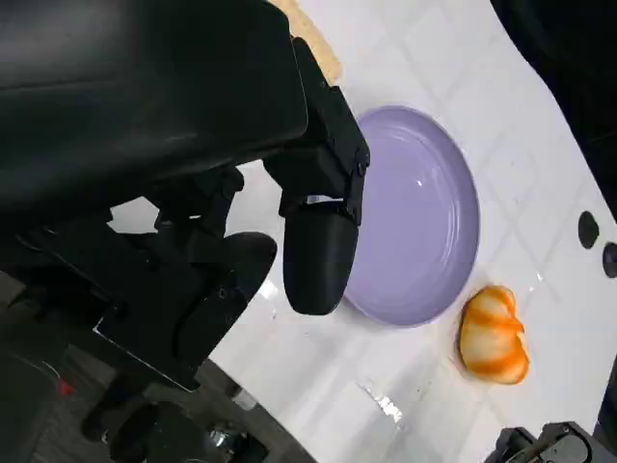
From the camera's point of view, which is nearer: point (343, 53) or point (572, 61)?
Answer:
point (343, 53)
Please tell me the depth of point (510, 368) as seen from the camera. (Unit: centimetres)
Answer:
about 37.7 cm
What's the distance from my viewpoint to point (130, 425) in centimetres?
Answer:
about 65.1 cm
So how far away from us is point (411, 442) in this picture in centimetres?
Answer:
about 36.3 cm
